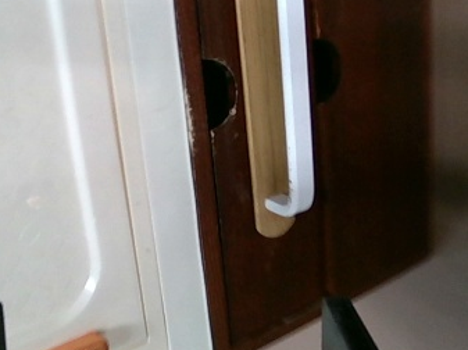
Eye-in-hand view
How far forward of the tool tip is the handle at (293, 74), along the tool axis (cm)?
13.9 centimetres.
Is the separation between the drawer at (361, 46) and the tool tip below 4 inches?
No.
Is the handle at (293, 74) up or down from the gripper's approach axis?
Up.
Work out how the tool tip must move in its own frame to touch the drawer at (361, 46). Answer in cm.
Right by 12.1 centimetres; up by 6.0 centimetres; forward by 20.7 centimetres.
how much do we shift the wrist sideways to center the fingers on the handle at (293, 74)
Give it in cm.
Right by 6.4 centimetres.
